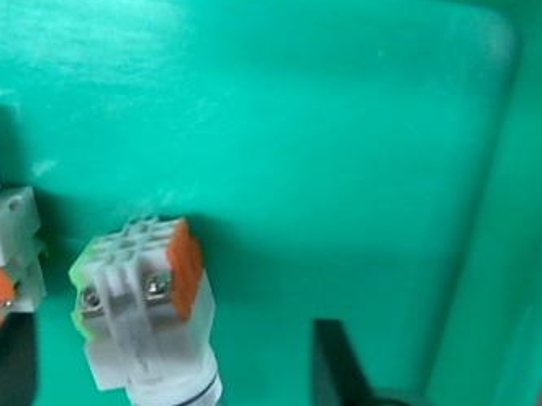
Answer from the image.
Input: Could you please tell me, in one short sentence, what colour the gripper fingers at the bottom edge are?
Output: The gripper fingers are black.
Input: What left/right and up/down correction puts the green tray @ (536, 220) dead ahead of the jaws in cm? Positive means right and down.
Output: [9.8, -3.7]
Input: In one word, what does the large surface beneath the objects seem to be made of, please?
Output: Plastic
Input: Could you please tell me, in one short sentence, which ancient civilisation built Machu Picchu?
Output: Machu Picchu was built by the Inca civilisation.
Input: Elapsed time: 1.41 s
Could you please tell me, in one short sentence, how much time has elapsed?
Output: The elapsed time is 1.41 seconds.
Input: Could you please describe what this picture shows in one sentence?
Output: A close-up view looks down into a smooth green container holding small pale grey components with orange parts and metal screws, with dark gripper fingers visible at the lower edge.
